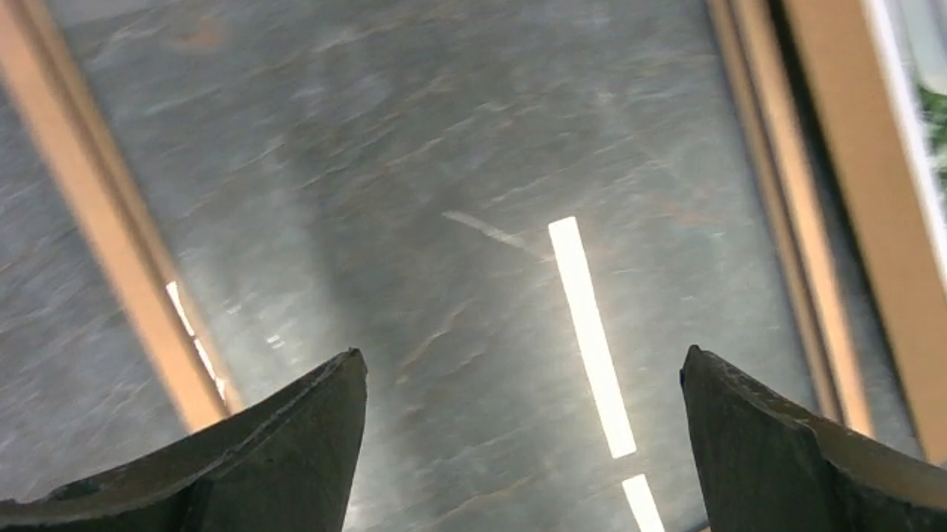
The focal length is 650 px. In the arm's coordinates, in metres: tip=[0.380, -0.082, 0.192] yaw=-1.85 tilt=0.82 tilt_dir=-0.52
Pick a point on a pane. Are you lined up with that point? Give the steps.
Pane: pixel (394, 94)
Spot straight below the gripper: (440, 286)
Gap right in the image: about -0.020 m
Gap up in the image: about 0.093 m
Image right, in the arm's axes = (cos(yaw), sin(yaw)) = (cos(-1.85), sin(-1.85)) = (-0.276, -0.961)
Image up, in the arm's axes = (-sin(yaw), cos(yaw)) = (0.961, -0.276)
Move = gap right * image right + gap up * image up = -0.020 * (-0.276, -0.961) + 0.093 * (0.961, -0.276) = (0.095, -0.006) m
Target = tip + move = (0.380, -0.082) + (0.095, -0.006) = (0.475, -0.088) m
Distance to move = sqrt(0.095^2 + (-0.006)^2) = 0.095 m
Lined up (within 0.02 m)? 0.095 >= 0.02, so no
